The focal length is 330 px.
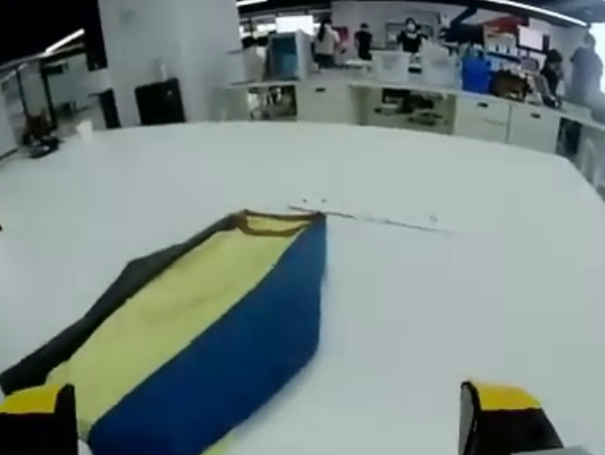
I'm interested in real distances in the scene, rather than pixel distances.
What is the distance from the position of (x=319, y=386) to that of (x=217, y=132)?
101.6 centimetres

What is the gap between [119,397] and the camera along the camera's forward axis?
254 mm

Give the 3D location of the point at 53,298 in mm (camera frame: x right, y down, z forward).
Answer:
(-374, 105, 396)

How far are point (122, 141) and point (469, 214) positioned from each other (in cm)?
125.5

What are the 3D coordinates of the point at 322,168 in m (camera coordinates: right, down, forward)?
(0.046, -0.132, 0.750)

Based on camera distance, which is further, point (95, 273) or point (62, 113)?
point (62, 113)

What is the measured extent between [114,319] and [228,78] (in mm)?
2711

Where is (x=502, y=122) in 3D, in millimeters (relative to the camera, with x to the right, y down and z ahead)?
(1383, -718, 1923)

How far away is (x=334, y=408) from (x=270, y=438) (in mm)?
64

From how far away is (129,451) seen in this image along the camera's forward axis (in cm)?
20.4

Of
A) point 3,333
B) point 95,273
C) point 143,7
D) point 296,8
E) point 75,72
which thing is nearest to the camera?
point 3,333

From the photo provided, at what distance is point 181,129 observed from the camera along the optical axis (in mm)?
1245

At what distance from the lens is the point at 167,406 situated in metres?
0.249

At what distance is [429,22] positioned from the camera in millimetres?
5236

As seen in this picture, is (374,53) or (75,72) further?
(75,72)

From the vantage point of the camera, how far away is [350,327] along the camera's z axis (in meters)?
0.351

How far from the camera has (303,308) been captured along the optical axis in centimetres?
36.0

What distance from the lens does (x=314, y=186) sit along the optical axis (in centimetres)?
66.9

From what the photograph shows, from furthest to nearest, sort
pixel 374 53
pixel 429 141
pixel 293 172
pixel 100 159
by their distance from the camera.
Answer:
pixel 374 53 > pixel 100 159 > pixel 429 141 > pixel 293 172

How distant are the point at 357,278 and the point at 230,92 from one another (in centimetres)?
319.4

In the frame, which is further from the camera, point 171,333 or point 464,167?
point 464,167

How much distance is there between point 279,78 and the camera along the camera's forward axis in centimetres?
247.3

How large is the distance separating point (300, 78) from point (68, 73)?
16.884 ft
